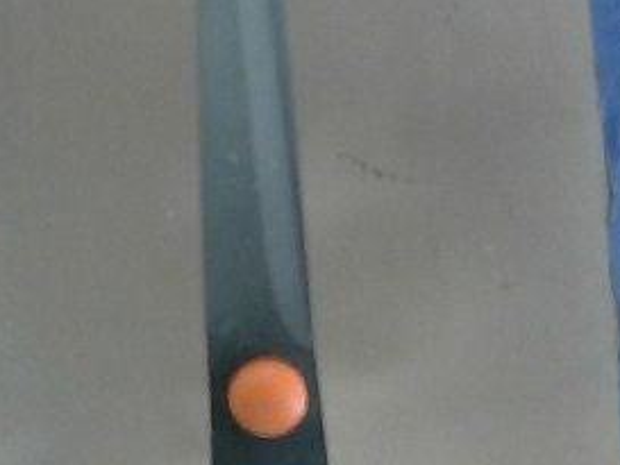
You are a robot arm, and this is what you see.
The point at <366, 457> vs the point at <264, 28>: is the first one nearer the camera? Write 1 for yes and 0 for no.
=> 0
